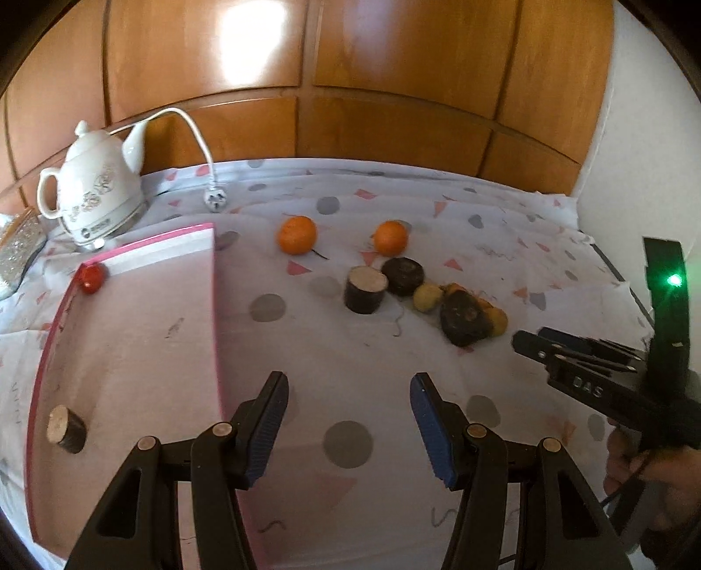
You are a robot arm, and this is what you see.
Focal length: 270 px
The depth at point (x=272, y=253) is 26.3 cm.
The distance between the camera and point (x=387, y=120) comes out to 39.4 cm.
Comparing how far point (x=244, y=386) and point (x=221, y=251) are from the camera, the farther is point (x=221, y=251).
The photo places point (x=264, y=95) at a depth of 32.8 cm.
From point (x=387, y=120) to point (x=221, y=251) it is 36.6 cm.
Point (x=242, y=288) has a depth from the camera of 22.4 cm.
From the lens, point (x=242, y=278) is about 23.2 cm away.
